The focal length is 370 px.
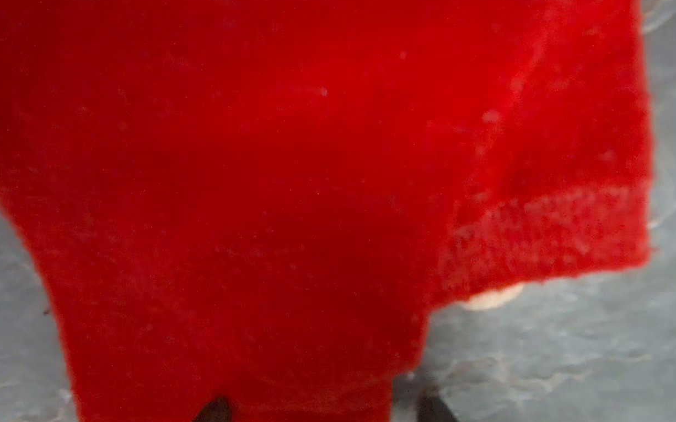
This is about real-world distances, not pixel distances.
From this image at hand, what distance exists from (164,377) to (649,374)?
111 mm

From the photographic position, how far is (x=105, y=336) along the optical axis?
0.253ft

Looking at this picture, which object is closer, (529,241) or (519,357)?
(529,241)

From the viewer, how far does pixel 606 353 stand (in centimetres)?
8.8

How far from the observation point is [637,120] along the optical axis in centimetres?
6.2

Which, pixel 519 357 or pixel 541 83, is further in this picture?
pixel 519 357

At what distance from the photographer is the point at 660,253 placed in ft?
0.26

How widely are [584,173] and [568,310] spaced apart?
34mm

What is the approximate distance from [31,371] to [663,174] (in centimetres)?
15.2

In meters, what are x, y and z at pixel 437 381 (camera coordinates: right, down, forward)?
(0.024, 0.039, 0.092)

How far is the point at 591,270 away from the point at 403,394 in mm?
50

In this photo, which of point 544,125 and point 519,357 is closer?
point 544,125

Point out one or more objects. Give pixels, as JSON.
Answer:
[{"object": "red sock", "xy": [270, 172]}]

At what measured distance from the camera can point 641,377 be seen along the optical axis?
0.296ft

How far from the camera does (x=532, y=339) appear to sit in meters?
0.09

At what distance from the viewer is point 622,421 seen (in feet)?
0.32

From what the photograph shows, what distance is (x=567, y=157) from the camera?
0.06 metres

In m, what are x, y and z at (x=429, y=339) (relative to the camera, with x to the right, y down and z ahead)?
(0.021, 0.028, 0.087)
